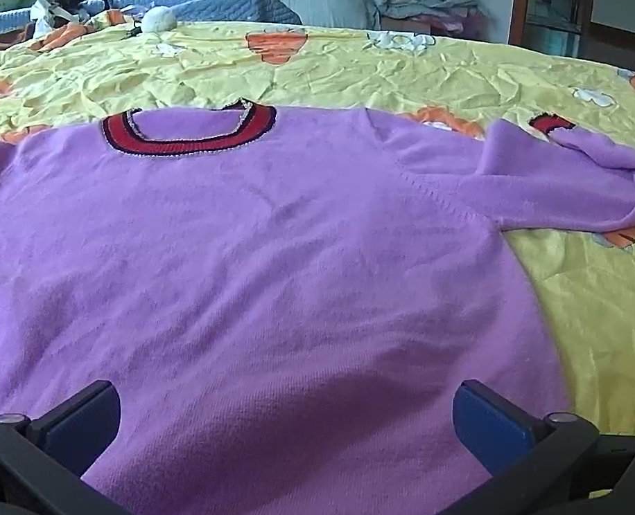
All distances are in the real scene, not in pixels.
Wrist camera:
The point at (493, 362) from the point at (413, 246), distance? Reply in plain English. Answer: The actual distance between the point at (493, 362) and the point at (413, 246) is close to 10 centimetres.
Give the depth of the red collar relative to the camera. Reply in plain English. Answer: Along the camera's viewing axis, the red collar is 44 centimetres out.
